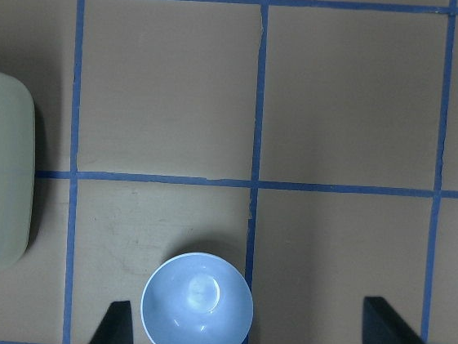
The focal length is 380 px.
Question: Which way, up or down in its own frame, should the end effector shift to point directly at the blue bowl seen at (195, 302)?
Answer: Down

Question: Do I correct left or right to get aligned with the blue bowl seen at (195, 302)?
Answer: Left

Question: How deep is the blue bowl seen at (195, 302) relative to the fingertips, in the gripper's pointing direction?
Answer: 33.2 centimeters

